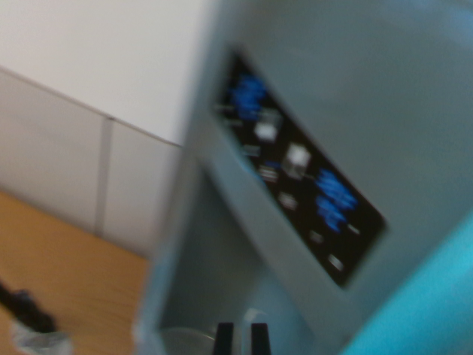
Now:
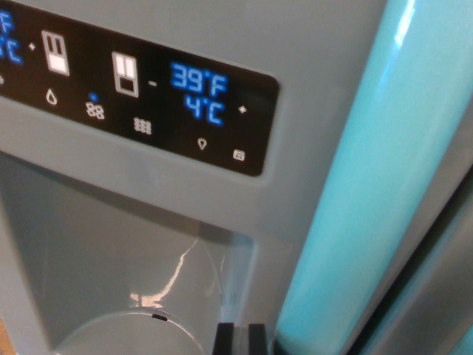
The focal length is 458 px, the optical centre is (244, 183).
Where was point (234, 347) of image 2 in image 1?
on the gripper
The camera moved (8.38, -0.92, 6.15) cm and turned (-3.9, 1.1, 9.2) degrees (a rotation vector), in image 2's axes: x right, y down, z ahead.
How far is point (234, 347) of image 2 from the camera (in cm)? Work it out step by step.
Same point in image 1: it moves with the camera, so can't triangulate
Depth ≈ 12.7 cm
